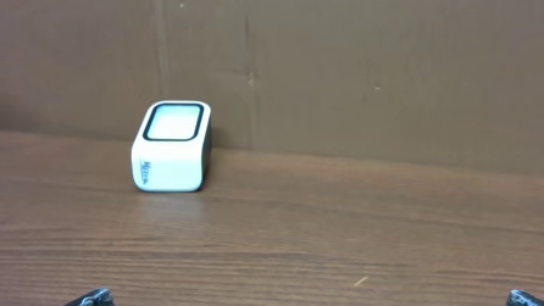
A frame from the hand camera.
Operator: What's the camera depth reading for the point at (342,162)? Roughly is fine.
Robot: 62 centimetres.
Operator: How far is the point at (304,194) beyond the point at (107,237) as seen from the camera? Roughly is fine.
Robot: 8 centimetres.
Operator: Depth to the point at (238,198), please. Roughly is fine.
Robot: 52 centimetres.
